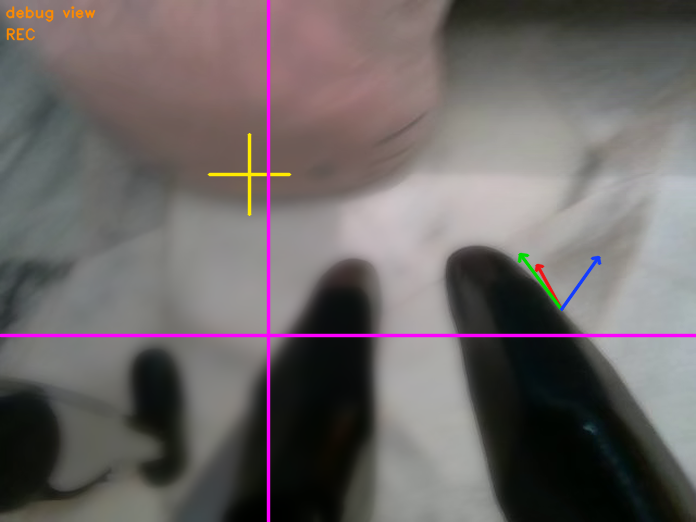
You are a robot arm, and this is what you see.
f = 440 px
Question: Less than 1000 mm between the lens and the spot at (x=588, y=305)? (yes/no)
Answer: yes

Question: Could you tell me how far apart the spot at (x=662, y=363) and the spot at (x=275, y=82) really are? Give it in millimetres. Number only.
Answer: 642

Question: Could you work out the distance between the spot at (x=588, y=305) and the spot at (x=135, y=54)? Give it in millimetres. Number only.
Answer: 632

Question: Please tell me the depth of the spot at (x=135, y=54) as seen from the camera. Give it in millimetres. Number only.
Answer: 370

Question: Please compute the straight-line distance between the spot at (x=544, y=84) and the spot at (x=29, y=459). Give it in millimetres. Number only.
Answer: 821

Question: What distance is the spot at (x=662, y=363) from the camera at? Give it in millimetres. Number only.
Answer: 624

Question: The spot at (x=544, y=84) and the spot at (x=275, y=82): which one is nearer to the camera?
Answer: spot at (x=275, y=82)

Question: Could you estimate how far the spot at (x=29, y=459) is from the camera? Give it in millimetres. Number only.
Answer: 338

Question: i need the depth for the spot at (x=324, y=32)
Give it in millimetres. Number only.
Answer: 356

